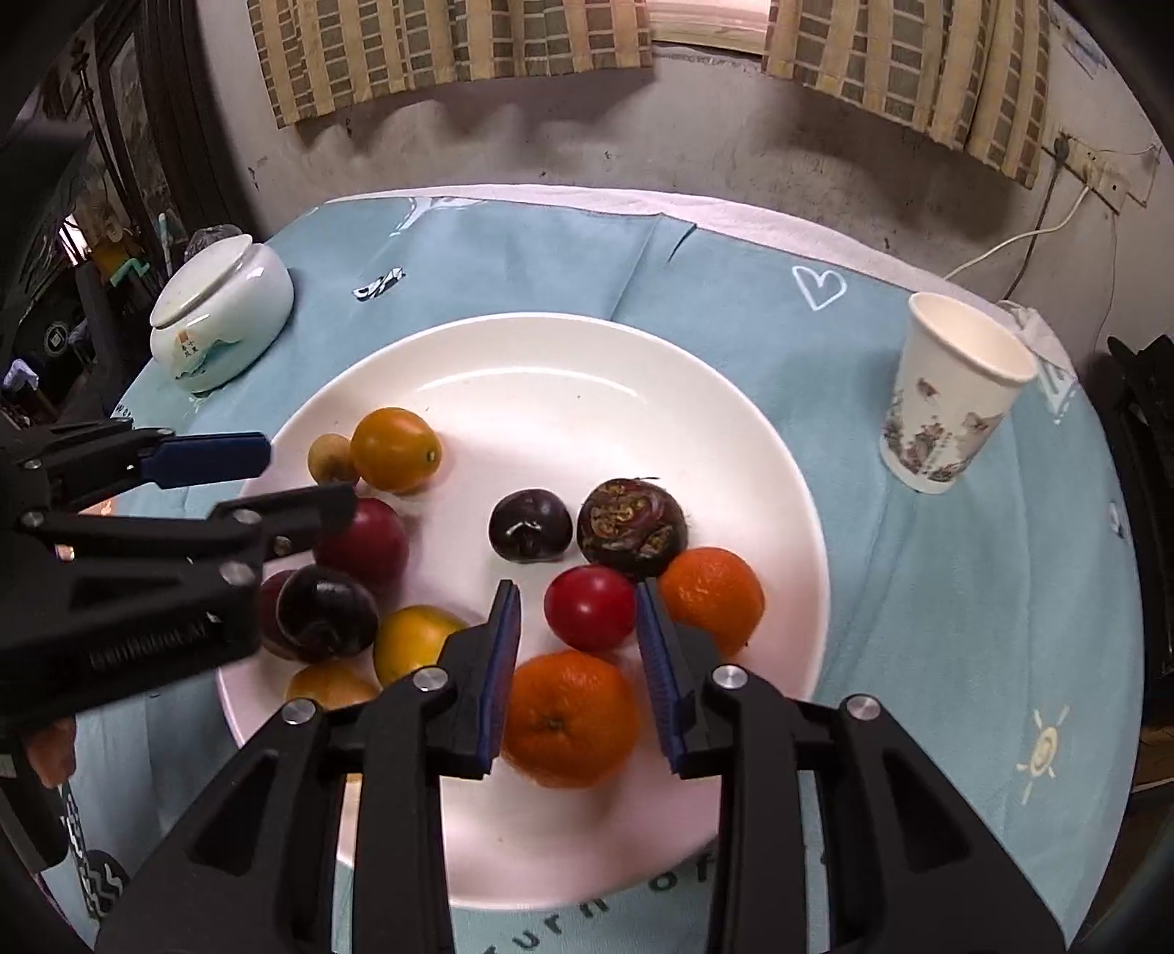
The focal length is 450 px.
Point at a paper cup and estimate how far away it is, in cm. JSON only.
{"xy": [954, 388], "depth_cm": 13.6}
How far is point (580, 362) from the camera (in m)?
0.212
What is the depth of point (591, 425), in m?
0.205
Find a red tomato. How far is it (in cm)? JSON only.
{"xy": [591, 607], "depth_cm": 14.0}
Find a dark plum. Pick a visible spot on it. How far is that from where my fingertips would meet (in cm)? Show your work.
Where the fingertips would meet: pixel (585, 604), depth ≈ 12.9 cm
Dark plum: pixel (529, 525), depth ≈ 16.2 cm
Ahead = object depth - fingertip depth = 16.2 - 12.9 = 3.3 cm
Right of the fingertips ≈ -2.0 cm
Down from the fingertips ≈ -2.0 cm
Total distance = √(ahead² + right² + down²) = √(3.3² + (-2.0)² + (-2.0)²) = 4.3 cm
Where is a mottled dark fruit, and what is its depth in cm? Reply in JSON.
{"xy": [630, 525], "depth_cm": 15.8}
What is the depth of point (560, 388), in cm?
21.3
